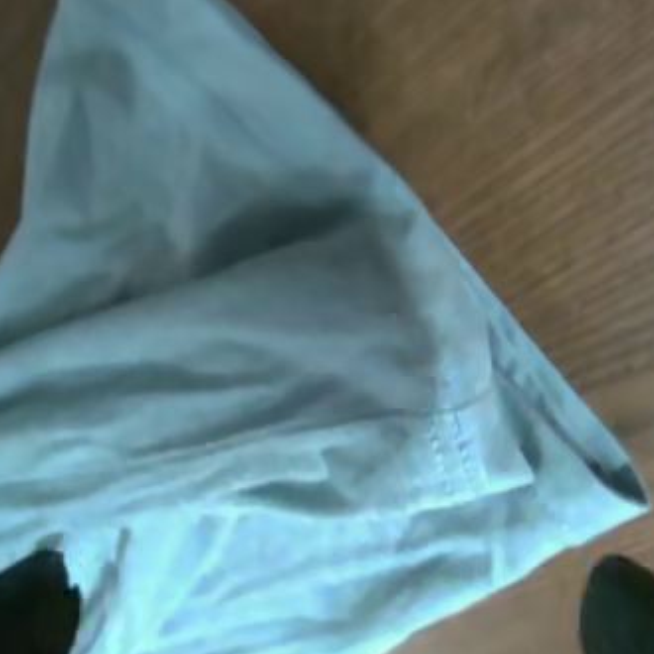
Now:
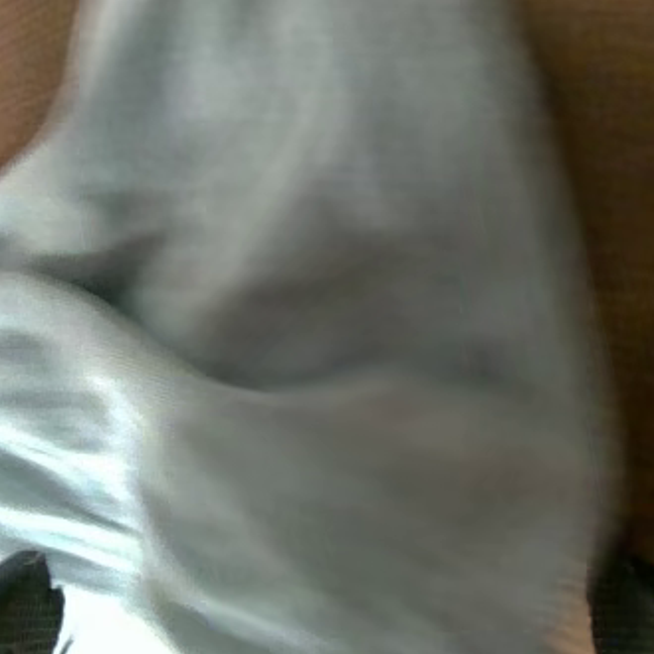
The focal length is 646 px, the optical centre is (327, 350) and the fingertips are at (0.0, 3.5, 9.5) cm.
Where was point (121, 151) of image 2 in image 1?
[76, 199]
